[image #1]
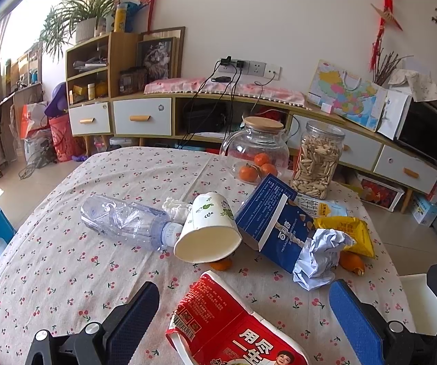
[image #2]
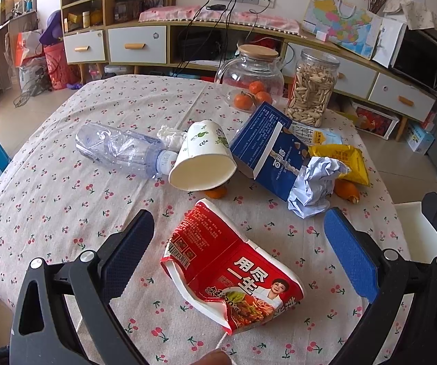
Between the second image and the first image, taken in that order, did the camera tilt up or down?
Up.
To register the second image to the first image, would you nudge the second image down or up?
Down.
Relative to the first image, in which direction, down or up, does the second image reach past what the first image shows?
Down.
